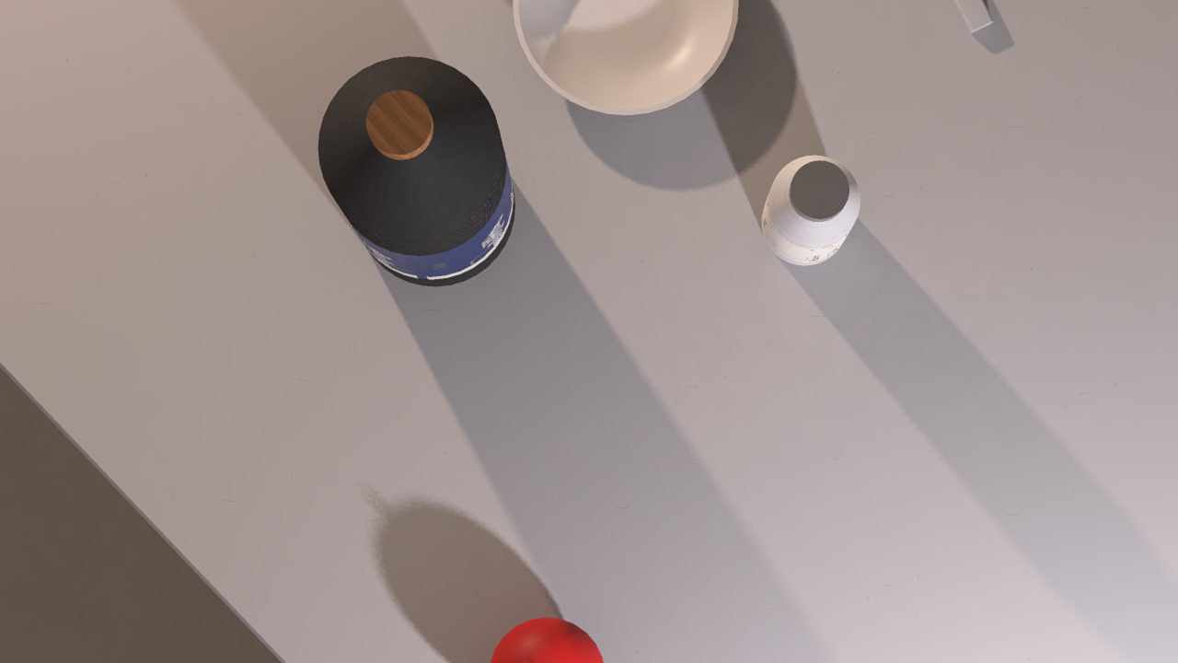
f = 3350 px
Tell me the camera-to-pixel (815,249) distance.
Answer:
5.8 feet.
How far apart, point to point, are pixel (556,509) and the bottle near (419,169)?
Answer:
1.1 feet.
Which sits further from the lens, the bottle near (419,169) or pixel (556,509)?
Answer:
Pixel (556,509).
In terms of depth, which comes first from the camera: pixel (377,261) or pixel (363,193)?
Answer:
Pixel (363,193).
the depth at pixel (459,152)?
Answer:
5.2 feet.
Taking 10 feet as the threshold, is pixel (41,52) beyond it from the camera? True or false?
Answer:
False.
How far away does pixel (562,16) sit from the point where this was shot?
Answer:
6.0 feet.
